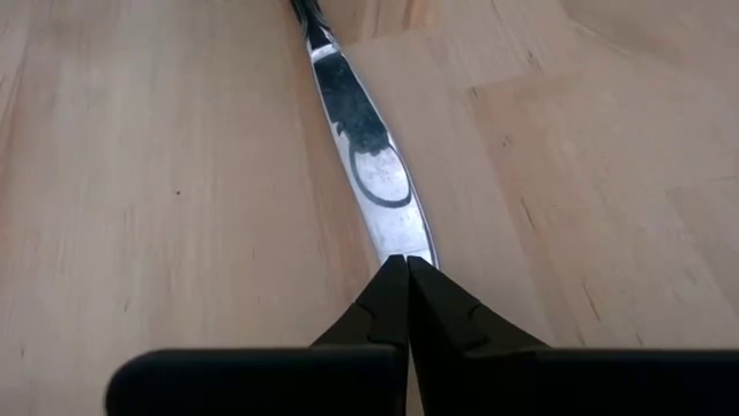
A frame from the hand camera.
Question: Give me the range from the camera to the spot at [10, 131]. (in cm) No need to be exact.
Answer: 13

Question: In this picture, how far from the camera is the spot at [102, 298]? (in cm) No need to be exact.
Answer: 11

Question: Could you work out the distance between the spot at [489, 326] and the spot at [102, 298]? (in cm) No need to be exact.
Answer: 11

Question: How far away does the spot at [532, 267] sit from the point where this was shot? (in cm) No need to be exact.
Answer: 10

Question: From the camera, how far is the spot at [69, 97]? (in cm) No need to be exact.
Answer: 14

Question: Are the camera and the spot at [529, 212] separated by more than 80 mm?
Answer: yes

